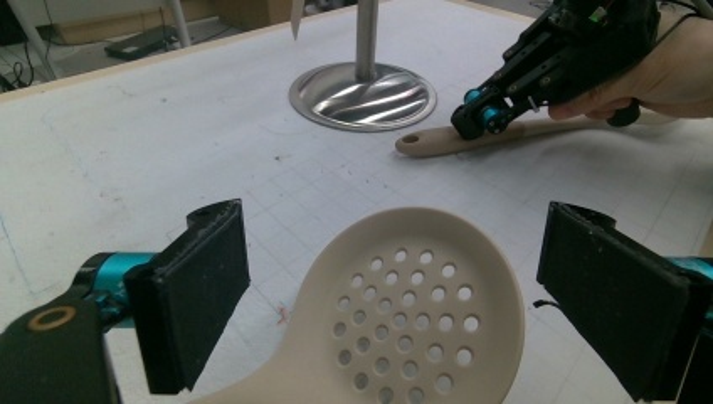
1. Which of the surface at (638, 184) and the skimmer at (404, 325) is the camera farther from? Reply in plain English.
Looking at the surface at (638, 184) and the skimmer at (404, 325), the one further back is the surface at (638, 184).
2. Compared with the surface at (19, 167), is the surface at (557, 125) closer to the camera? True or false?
False
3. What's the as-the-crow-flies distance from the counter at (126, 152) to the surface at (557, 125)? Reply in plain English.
As the crow flies, the counter at (126, 152) to the surface at (557, 125) is 36.9 centimeters.
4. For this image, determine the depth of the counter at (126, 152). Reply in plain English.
From where the picture was taken, the counter at (126, 152) is about 29.1 centimeters away.
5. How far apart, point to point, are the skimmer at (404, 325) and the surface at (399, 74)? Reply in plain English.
The surface at (399, 74) lies at a distance from the skimmer at (404, 325) of about 30.2 centimeters.
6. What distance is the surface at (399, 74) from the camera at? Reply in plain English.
The depth at the surface at (399, 74) is 39.3 centimeters.
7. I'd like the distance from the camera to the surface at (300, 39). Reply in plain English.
The estimated depth of the surface at (300, 39) from the camera is 48.2 centimeters.
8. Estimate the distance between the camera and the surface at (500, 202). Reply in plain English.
The depth at the surface at (500, 202) is 26.1 centimeters.
